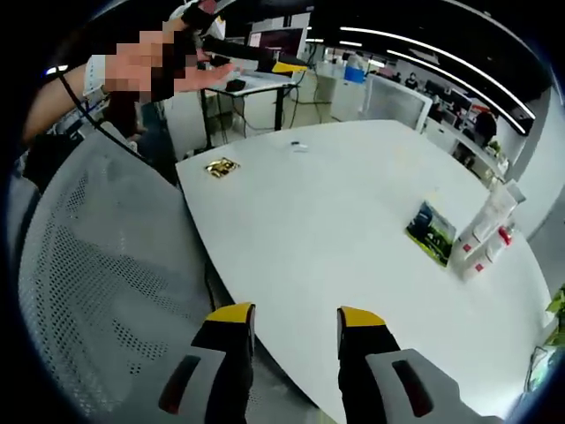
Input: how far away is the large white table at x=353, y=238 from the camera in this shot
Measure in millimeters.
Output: 289 millimetres
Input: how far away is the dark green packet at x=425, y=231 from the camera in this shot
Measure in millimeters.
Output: 308 millimetres
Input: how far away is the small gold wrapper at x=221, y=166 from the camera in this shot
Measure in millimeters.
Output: 382 millimetres
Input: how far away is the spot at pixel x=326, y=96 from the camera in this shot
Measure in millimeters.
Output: 3118 millimetres
